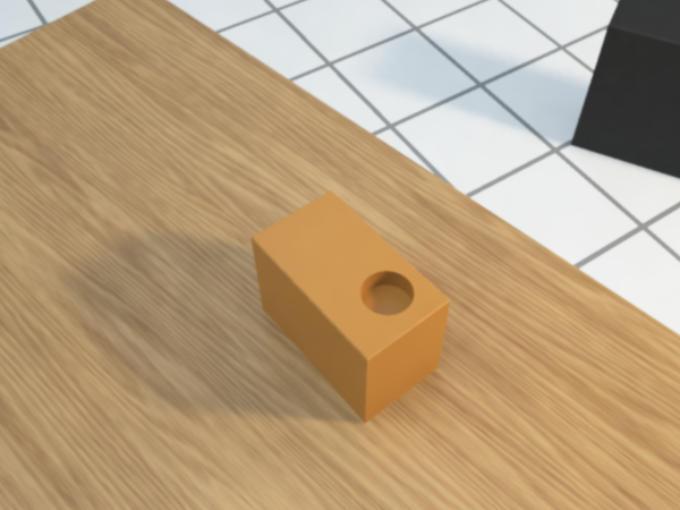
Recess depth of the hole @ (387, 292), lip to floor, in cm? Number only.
0.9

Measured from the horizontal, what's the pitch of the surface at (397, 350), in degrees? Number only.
90

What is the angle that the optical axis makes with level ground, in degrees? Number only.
53

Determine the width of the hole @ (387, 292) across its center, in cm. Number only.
1.9

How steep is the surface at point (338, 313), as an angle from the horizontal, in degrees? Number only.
0

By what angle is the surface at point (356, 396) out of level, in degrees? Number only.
90

